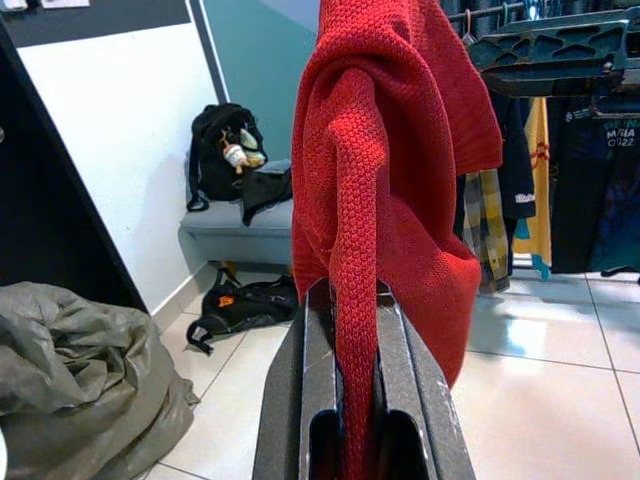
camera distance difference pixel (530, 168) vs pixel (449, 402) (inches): 37
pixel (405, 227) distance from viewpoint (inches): 5
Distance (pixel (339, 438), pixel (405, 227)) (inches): 3
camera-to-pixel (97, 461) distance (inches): 35
